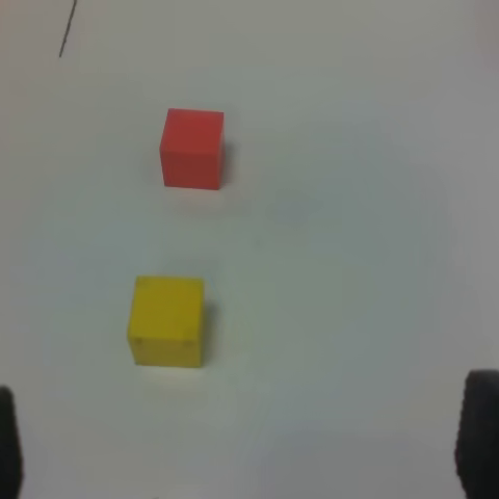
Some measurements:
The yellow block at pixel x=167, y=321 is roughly 4.3 cm across.
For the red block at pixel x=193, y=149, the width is 4.3 cm.
